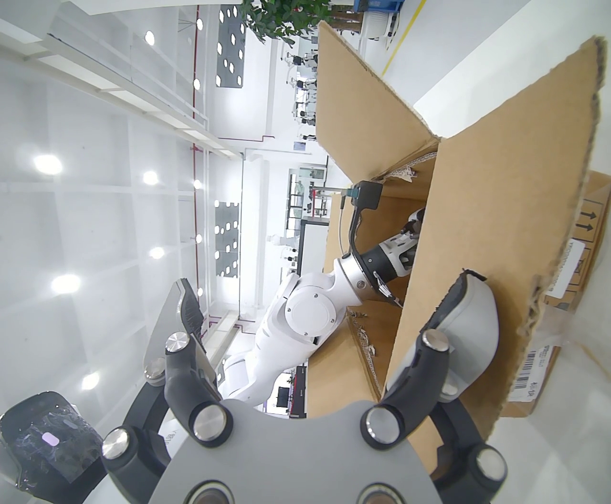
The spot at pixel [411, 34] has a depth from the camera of 7.0 feet.
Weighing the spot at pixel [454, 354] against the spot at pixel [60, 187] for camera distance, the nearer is the spot at pixel [454, 354].
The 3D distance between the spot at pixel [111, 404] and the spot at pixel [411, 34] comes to 21.9 feet.
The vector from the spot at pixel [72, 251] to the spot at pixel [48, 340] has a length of 4.0 feet.
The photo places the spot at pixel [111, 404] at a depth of 12.7 feet.
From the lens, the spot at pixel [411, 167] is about 0.8 feet away.
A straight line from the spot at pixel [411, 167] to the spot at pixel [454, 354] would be 0.7 feet long.
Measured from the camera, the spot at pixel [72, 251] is 10.4 feet away.
